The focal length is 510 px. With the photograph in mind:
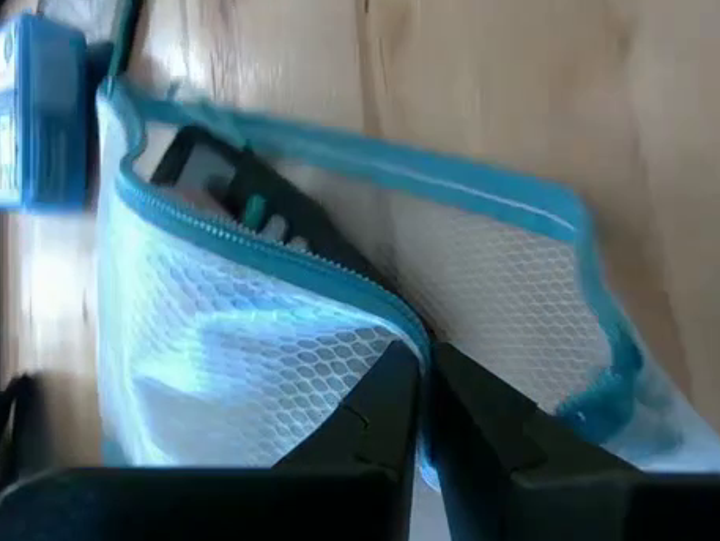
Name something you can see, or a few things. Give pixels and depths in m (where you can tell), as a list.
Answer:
- pouch (262,333)
- kit (25,114): 0.344 m

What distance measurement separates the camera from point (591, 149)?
0.150m

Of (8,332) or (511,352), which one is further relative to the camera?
(8,332)

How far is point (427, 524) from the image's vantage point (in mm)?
177

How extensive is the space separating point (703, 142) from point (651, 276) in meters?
0.038

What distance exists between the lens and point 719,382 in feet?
0.413

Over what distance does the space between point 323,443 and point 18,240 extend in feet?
1.774

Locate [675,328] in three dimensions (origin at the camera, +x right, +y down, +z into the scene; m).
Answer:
(0.085, 0.016, 0.133)

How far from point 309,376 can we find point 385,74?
0.127 metres

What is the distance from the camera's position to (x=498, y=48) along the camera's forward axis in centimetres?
17.2

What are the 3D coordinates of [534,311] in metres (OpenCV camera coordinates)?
(0.055, 0.013, 0.157)

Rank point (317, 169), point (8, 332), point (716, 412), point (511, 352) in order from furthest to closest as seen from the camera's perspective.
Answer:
1. point (8, 332)
2. point (317, 169)
3. point (511, 352)
4. point (716, 412)

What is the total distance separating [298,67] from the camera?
0.240 metres

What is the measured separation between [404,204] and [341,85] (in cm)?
6.5

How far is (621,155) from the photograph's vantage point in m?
0.144

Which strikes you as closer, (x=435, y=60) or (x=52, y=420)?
(x=435, y=60)

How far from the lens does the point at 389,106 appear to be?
7.97 inches

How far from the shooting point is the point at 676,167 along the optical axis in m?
0.135
